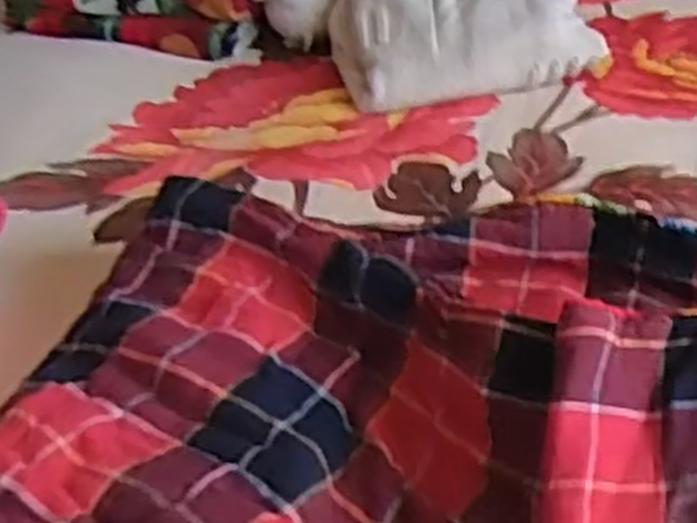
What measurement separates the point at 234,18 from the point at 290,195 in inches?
14.82

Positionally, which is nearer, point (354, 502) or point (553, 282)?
point (354, 502)

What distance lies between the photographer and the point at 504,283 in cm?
81.4

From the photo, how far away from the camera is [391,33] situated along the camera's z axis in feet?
3.797

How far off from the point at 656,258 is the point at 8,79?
0.865 metres

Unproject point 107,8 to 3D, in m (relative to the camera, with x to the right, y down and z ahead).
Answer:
(-0.299, -0.322, 1.333)

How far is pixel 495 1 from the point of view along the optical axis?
115.1 cm

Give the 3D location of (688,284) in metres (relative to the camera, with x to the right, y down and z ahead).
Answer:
(0.274, 0.019, 0.773)

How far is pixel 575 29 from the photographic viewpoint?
1.122 meters

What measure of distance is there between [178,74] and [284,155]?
0.261 m

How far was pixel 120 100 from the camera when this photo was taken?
1239mm

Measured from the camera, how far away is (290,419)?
26.73 inches

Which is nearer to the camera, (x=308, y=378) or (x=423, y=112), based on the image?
(x=308, y=378)

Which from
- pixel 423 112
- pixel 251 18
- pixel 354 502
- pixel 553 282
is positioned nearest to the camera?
pixel 354 502

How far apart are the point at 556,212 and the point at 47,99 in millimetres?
712

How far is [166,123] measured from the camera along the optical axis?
1180 millimetres

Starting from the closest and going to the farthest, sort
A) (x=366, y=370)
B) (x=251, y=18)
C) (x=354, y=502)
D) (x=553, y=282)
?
1. (x=354, y=502)
2. (x=366, y=370)
3. (x=553, y=282)
4. (x=251, y=18)

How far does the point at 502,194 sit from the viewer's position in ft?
3.215

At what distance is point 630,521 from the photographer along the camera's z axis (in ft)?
1.828

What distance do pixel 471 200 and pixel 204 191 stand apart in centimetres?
26.3

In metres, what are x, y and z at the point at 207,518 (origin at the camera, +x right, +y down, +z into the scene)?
(-0.081, 0.152, 0.611)

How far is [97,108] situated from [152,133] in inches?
4.08

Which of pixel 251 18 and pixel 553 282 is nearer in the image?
pixel 553 282
